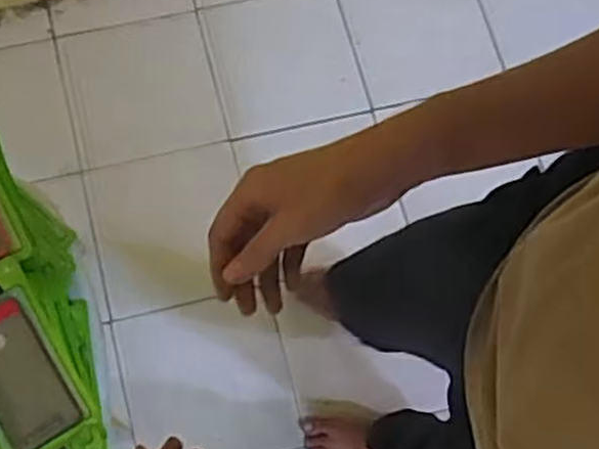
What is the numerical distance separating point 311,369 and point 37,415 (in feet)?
2.023

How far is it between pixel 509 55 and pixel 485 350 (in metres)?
1.162

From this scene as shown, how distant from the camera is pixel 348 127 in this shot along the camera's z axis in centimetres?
150.7

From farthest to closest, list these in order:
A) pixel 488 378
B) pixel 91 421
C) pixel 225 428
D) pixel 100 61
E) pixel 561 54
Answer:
pixel 100 61 → pixel 225 428 → pixel 91 421 → pixel 488 378 → pixel 561 54

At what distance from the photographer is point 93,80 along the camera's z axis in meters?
1.461

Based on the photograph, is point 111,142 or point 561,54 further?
point 111,142

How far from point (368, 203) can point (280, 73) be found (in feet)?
3.648

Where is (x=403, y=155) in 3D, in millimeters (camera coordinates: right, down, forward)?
(61, -41, 457)

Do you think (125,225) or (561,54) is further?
(125,225)

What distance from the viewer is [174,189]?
142.2cm

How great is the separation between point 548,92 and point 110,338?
1.032 m

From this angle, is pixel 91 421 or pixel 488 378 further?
pixel 91 421

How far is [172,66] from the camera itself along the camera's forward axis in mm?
1500

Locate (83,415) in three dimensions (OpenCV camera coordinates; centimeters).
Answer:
(-22.1, 19.6, 76.8)

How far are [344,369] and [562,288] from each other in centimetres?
91.9

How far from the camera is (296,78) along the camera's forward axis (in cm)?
152.3

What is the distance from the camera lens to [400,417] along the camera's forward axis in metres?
1.296

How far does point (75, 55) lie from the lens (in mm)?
1463

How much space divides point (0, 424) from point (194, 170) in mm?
760

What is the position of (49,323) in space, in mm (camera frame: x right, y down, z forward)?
(-269, 107, 802)

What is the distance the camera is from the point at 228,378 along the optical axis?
4.443 feet

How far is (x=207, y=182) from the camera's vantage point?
1438 mm

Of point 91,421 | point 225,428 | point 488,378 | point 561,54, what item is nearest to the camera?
point 561,54
